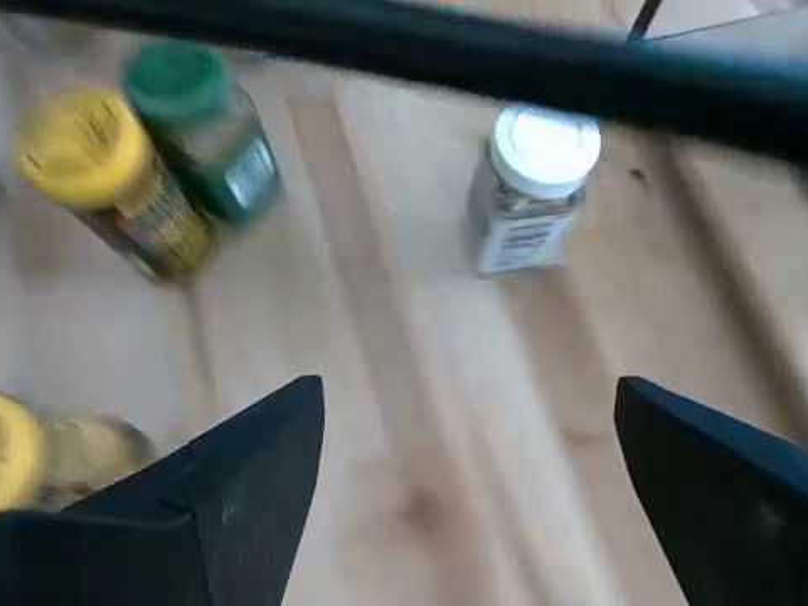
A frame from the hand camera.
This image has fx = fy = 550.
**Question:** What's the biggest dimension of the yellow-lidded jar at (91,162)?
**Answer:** About 10.5 cm.

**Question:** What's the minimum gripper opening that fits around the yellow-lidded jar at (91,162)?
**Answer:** About 4.3 cm.

